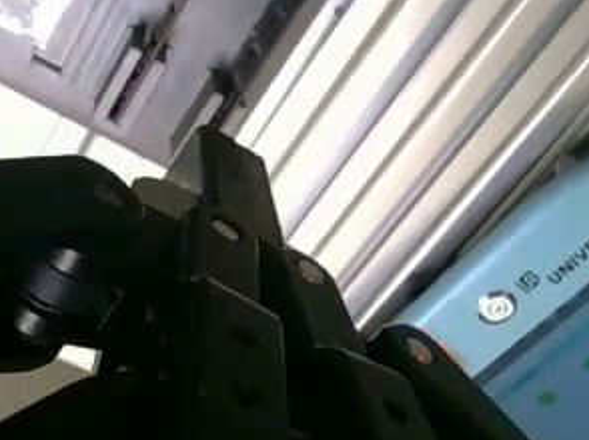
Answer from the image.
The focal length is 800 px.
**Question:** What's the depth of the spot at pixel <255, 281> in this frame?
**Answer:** 10.9 cm

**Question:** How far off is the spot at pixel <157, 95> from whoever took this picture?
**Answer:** 31.9 cm

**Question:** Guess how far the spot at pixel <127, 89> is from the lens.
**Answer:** 30.3 cm

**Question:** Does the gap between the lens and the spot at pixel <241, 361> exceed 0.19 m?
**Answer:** No

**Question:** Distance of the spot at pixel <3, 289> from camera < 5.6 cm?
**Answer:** No

